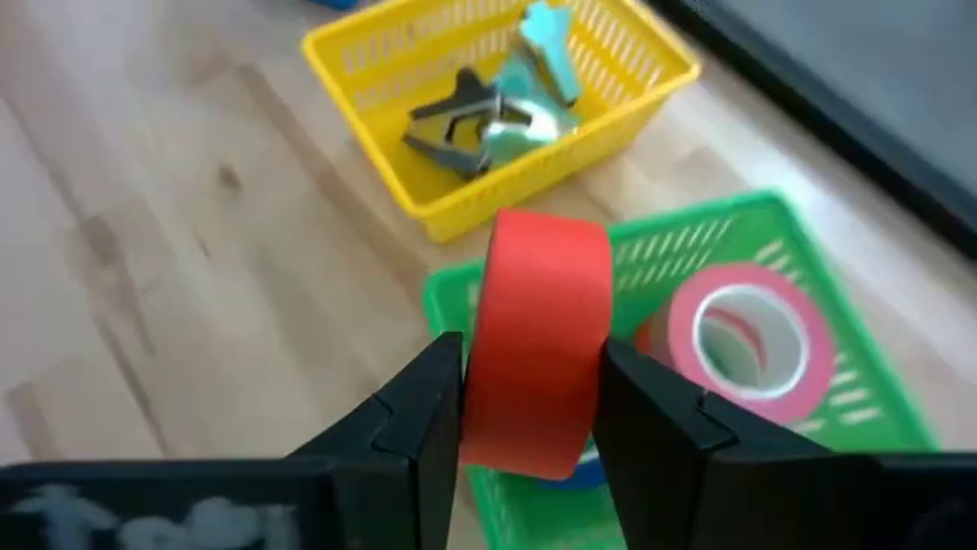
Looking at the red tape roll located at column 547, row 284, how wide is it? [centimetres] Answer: 2.4 centimetres
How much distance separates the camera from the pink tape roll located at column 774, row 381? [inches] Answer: 6.8 inches
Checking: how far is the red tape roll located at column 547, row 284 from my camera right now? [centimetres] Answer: 10.1 centimetres
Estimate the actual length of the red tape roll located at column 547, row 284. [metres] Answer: 0.058 metres
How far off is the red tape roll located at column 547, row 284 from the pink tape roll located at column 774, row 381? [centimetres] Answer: 11.8 centimetres
